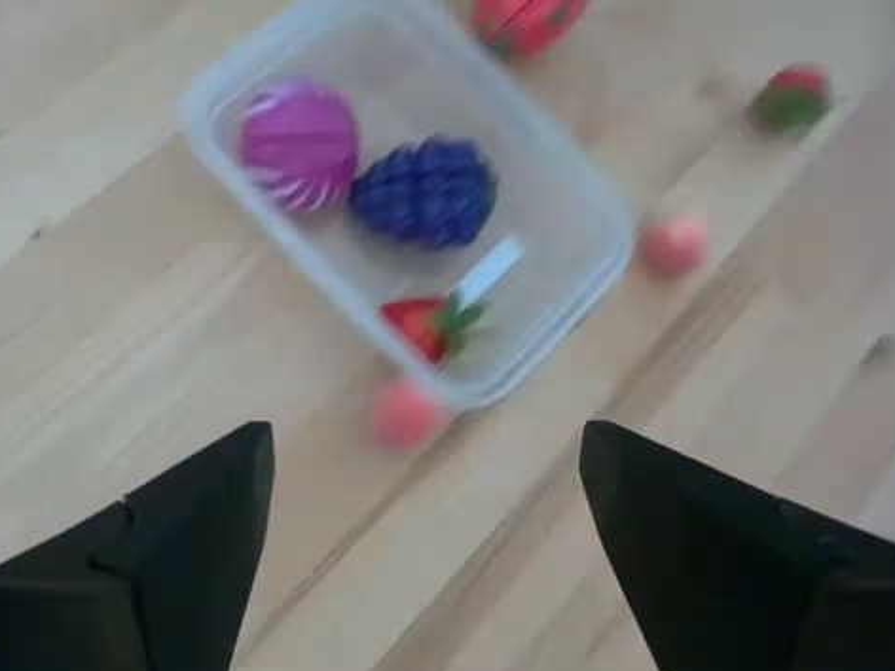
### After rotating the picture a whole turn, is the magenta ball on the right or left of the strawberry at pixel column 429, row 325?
left

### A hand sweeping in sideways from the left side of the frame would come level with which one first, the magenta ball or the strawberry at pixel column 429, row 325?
the magenta ball

